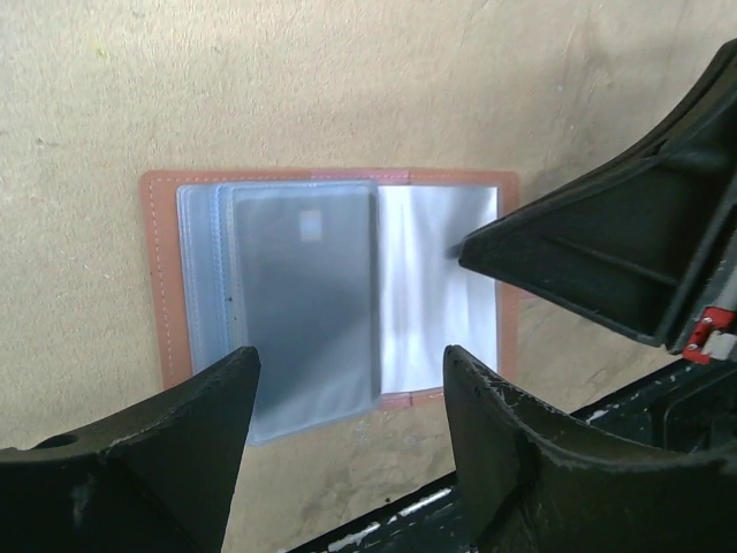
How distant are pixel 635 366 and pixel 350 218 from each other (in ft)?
0.697

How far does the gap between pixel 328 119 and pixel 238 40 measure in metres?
0.040

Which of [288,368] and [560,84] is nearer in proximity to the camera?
[288,368]

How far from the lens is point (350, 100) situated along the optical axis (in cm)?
17.3

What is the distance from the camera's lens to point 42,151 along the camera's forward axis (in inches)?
5.41

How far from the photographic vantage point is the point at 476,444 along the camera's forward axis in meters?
0.103

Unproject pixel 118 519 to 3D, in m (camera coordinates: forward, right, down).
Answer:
(0.064, -0.037, 0.035)

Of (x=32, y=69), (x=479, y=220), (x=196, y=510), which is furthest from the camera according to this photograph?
(x=479, y=220)

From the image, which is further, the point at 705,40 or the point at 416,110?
the point at 705,40

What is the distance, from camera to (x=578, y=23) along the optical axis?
0.684 feet

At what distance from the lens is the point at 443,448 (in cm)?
22.4

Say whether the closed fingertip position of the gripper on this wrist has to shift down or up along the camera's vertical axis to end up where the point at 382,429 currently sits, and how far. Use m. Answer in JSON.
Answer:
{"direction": "down", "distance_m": 0.044}

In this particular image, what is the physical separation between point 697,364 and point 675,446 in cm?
5.6

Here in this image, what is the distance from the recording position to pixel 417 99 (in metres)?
0.184

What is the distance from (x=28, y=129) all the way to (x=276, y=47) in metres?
0.083

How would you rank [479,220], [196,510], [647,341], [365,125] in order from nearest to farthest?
[196,510], [647,341], [365,125], [479,220]

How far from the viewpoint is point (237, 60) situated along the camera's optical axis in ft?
0.507

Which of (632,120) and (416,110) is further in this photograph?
(632,120)

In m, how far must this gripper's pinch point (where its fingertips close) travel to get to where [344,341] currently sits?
0.033

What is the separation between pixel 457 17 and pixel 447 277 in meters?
0.109

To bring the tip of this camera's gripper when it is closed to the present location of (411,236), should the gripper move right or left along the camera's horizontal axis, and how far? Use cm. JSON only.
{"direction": "right", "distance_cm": 2.4}

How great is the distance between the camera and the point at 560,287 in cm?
17.3

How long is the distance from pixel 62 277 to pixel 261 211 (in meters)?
0.068

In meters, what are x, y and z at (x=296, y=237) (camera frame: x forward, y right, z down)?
(0.164, -0.028, -0.016)

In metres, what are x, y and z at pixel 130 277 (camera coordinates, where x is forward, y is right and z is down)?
(0.154, -0.084, -0.001)

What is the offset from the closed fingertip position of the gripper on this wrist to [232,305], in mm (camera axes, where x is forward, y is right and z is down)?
(12, -43, -16)

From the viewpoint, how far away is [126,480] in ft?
0.217
